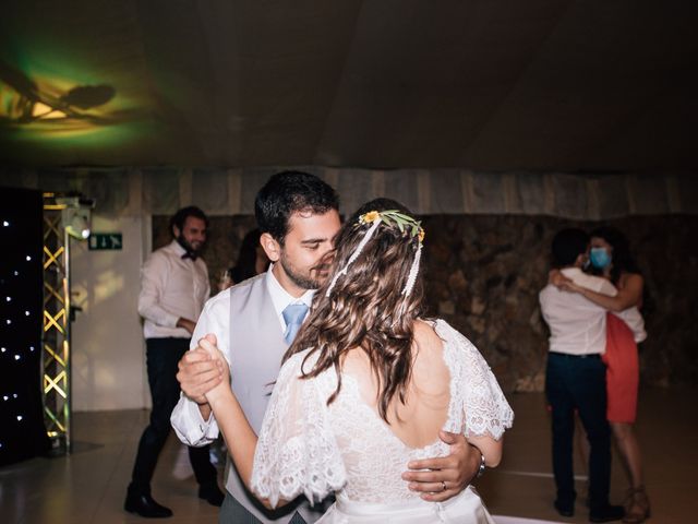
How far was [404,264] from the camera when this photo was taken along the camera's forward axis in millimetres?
1496

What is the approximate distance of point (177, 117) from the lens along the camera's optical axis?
19.5ft

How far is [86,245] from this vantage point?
7543 millimetres

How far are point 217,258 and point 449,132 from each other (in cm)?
279

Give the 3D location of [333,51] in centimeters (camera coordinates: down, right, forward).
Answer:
(-143, -11, 502)

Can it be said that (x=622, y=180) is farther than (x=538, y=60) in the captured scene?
Yes

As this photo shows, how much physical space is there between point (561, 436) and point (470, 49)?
268 cm

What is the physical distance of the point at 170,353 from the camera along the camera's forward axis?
13.9 feet

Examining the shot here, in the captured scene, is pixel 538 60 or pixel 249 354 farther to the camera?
pixel 538 60

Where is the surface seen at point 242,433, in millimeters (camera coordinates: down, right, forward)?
(356, -220, 1531)

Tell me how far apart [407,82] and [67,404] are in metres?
3.57

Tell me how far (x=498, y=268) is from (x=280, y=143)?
302cm

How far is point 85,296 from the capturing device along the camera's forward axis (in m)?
7.52

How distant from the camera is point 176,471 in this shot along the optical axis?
16.7 feet

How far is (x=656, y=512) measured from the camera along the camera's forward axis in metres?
3.93

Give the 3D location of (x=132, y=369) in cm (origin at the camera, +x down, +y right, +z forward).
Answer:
(110, -221, 754)

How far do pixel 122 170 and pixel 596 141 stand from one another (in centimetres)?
465

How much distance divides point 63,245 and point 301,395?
4944 millimetres

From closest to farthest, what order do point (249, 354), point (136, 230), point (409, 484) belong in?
point (409, 484)
point (249, 354)
point (136, 230)

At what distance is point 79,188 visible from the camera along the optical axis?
738 cm

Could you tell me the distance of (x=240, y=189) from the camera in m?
7.61

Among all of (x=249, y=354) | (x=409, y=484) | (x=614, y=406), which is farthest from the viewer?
(x=614, y=406)

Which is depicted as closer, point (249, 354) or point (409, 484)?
point (409, 484)
